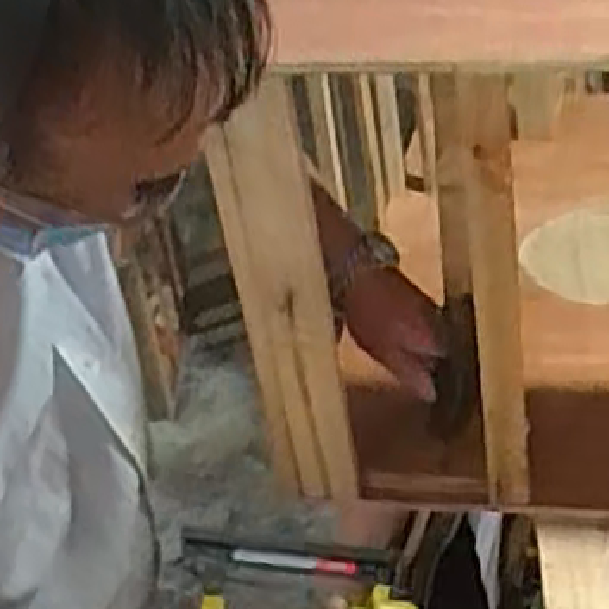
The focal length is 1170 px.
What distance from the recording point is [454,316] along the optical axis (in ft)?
3.06

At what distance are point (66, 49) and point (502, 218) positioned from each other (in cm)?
37.2

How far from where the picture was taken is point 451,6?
814 mm

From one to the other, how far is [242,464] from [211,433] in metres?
0.32

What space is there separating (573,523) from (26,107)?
21.37 inches

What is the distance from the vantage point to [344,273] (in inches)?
38.02

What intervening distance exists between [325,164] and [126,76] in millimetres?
725

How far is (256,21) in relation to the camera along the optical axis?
57.4cm

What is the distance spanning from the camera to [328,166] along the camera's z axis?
1.25m

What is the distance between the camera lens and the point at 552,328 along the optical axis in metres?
1.09

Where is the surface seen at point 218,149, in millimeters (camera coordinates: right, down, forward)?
(-59, -109, 864)

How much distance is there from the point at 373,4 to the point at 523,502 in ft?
1.28

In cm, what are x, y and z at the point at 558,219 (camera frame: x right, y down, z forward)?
(27.3, -9.1, 125.5)

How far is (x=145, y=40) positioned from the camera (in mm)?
541

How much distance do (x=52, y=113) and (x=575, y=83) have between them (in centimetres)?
101.4

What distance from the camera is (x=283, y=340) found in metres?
0.92

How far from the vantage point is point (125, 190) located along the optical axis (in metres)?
0.58

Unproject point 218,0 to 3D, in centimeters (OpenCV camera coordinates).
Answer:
(-3.8, -13.8, 56.3)
